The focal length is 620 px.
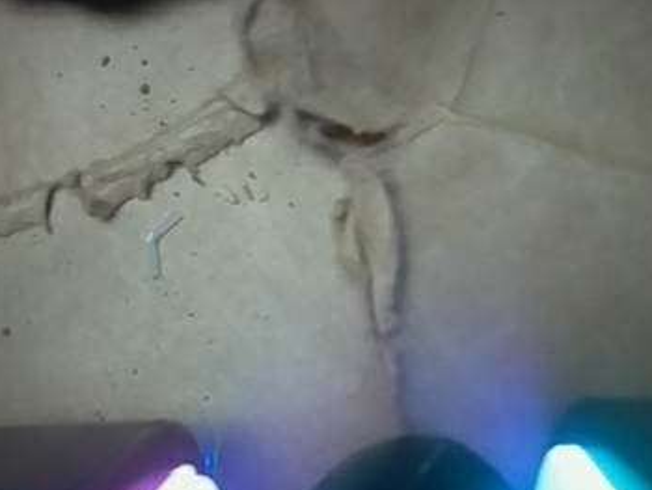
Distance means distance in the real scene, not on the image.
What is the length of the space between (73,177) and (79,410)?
26 millimetres

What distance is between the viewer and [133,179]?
69 millimetres

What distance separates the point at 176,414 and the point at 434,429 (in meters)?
0.03

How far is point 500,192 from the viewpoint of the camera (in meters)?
0.06

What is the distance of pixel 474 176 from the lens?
0.206ft

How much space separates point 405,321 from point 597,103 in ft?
0.10

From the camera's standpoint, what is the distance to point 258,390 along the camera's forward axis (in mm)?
65

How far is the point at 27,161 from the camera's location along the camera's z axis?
7.2 cm

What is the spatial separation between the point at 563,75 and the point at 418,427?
4.0 centimetres

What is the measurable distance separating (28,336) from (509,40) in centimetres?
6.2

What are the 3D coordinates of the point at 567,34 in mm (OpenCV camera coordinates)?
(26, -22, 64)

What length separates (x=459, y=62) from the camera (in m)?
0.06

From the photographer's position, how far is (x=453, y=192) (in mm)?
63

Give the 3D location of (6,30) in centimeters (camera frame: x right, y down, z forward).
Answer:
(-3.9, -2.6, 7.5)

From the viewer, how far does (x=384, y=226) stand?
6.3 cm

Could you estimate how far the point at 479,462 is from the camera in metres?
0.06

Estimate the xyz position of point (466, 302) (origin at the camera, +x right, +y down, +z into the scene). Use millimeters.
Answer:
(14, 6, 61)
